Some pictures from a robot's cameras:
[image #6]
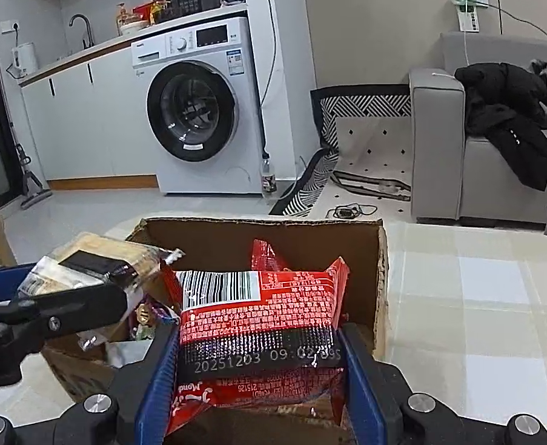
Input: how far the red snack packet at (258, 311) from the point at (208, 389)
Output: The point at (208, 389) lies at a distance from the red snack packet at (258, 311) of about 2.9 cm.
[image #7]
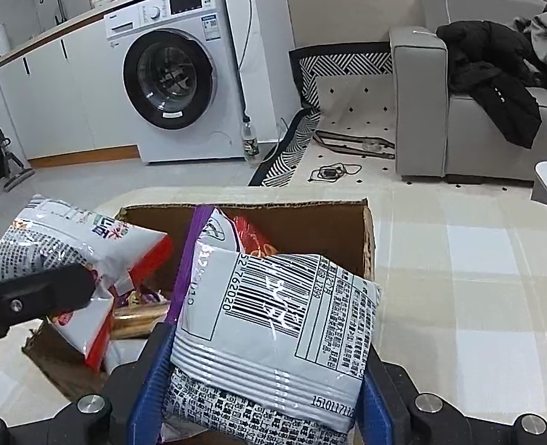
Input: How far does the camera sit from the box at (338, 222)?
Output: The camera sees the box at (338, 222) at a depth of 27.8 cm.
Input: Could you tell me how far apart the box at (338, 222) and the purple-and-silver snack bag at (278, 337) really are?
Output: The Euclidean distance from the box at (338, 222) to the purple-and-silver snack bag at (278, 337) measures 19.1 cm.
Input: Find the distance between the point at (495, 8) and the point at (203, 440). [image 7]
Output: Measured point to point, the point at (495, 8) and the point at (203, 440) are 234.5 cm apart.
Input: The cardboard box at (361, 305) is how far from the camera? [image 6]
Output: The estimated depth of the cardboard box at (361, 305) from the camera is 30.2 cm.
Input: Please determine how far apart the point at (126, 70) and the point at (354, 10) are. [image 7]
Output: The point at (126, 70) and the point at (354, 10) sit about 143.8 cm from each other.
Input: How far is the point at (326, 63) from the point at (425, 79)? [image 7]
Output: Between the point at (326, 63) and the point at (425, 79), the distance is 101.1 cm.
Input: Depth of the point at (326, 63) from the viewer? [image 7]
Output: The picture puts the point at (326, 63) at a depth of 216.4 cm.
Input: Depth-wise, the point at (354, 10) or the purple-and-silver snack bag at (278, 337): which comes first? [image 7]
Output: Of the point at (354, 10) and the purple-and-silver snack bag at (278, 337), the camera is closer to the purple-and-silver snack bag at (278, 337).
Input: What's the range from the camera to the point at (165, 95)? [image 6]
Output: The picture puts the point at (165, 95) at a depth of 192.5 cm.
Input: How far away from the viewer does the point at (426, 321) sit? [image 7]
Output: In camera coordinates, the point at (426, 321) has a depth of 29.9 cm.
